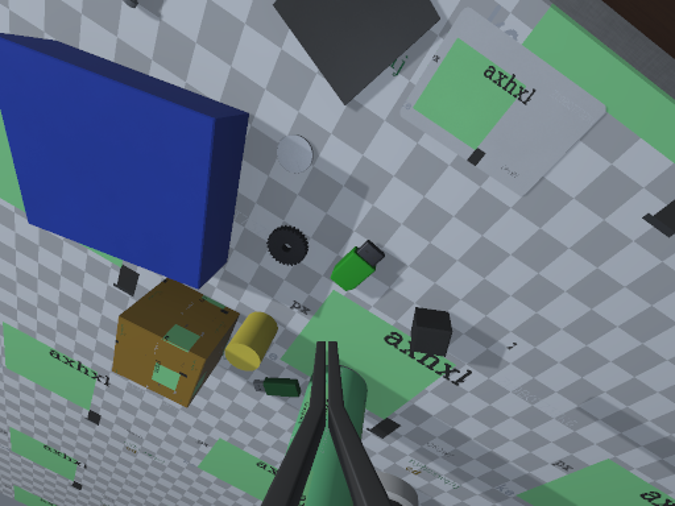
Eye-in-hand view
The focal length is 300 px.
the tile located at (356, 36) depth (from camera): 153 millimeters
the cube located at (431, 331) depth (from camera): 204 millimeters
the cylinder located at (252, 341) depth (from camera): 231 millimeters
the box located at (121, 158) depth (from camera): 170 millimeters
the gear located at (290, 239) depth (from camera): 211 millimeters
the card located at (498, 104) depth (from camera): 157 millimeters
